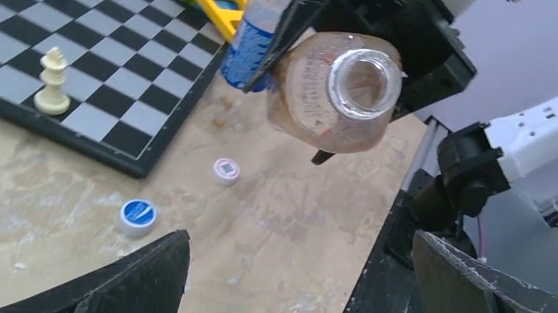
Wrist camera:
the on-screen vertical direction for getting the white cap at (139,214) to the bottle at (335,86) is up
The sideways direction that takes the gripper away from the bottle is left.
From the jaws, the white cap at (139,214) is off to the left as seen in the photo.
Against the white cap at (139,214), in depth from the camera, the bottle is closer.
